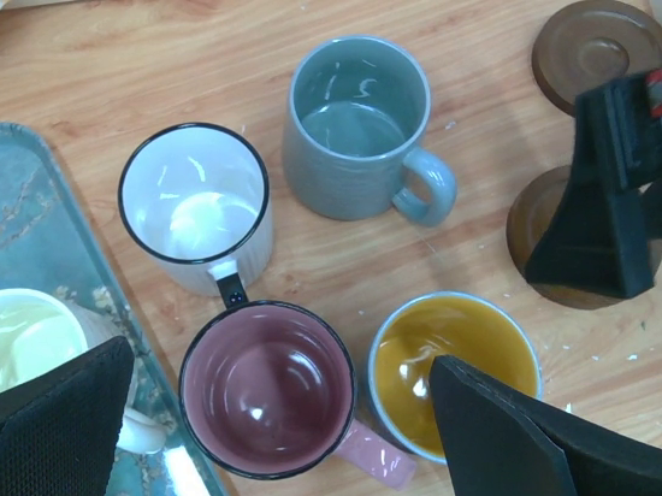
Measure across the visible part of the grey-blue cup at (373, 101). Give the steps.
Actual span: about 11.8 cm
Opposite edges: (366, 216), (378, 38)
Apparent span = sqrt((378 - 366)^2 + (216 - 38)^2) = 178 px
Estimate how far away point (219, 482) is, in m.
0.344
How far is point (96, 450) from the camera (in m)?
0.124
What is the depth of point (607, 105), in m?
0.226
